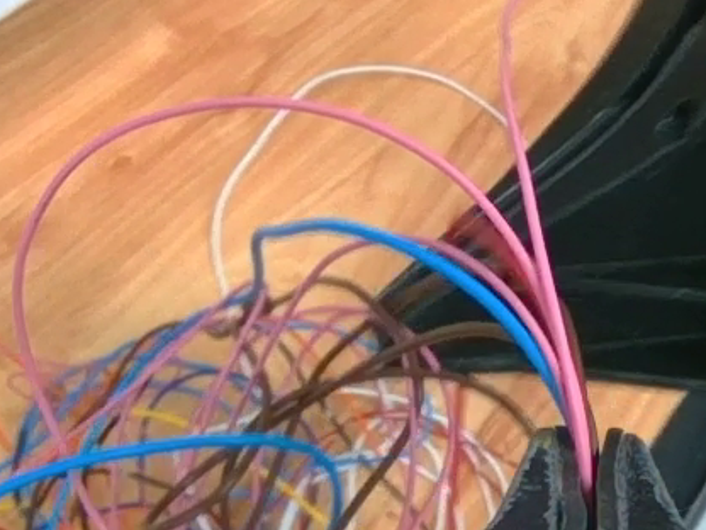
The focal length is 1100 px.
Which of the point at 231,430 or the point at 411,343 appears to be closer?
the point at 411,343

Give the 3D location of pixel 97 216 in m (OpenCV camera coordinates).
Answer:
(-0.102, -0.019, 0.492)

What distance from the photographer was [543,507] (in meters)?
0.108

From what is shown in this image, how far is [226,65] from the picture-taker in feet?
1.772

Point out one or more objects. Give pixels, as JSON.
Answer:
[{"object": "pink cable", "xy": [579, 408]}]

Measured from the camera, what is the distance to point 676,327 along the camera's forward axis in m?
0.225

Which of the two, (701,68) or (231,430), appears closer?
(701,68)

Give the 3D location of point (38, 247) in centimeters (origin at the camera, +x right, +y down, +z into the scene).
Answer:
(-12.2, -0.6, 48.1)

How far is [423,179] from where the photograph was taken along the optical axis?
539 millimetres

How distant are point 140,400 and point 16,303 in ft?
0.196

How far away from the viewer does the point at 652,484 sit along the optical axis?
0.375ft

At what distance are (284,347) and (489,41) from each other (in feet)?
0.699

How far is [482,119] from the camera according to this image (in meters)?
0.563

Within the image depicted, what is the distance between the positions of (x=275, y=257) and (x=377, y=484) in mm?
111

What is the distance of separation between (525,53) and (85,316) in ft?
0.864

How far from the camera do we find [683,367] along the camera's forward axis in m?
0.230

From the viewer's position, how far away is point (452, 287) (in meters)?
0.225
